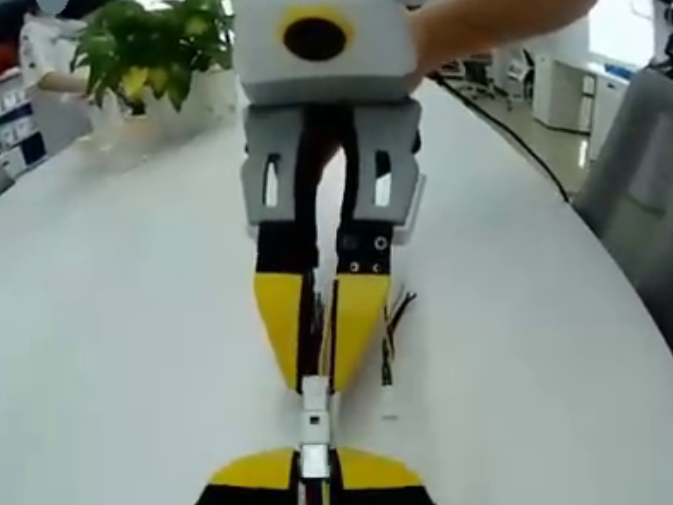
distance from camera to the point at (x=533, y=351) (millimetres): 186
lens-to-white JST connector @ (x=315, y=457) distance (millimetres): 109
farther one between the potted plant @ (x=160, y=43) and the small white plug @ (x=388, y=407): potted plant
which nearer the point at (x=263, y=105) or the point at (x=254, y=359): point at (x=263, y=105)
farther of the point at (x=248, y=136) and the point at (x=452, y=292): point at (x=452, y=292)
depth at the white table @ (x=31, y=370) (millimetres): 198
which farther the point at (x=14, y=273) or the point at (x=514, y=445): point at (x=14, y=273)
